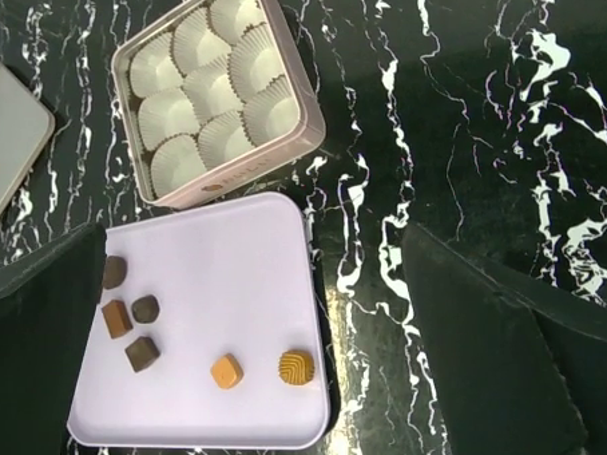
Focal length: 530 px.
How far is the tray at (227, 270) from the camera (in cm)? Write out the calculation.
Actual size ≈ 22.5 cm
Opposite edges: (198, 209), (198, 447)
Apparent size = 447 − 209 = 238 px
Distance from the camera = focal length × actual size ÷ apparent size = 530 × 22.5 ÷ 238 = 50.1 cm
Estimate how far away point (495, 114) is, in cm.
41.7
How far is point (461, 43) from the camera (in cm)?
44.0
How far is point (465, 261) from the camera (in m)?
0.11
